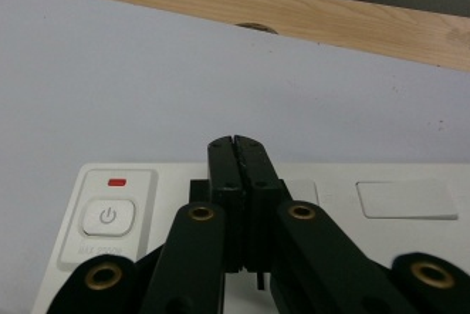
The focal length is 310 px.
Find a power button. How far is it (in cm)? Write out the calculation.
Location: (108, 218)
Endpoints: (83, 217), (134, 217)
Apparent size = 134 - 83 = 51 px
Physical size ≈ 1.8 cm
Distance from the camera = focal length · physical size / apparent size = 310 · 1.8 / 51 = 10.9 cm
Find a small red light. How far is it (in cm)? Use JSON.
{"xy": [114, 182], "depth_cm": 11.6}
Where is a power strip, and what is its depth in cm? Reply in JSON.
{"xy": [406, 208], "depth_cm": 10.3}
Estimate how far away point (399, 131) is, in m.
0.153
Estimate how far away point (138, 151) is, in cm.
15.7
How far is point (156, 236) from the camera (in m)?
0.103
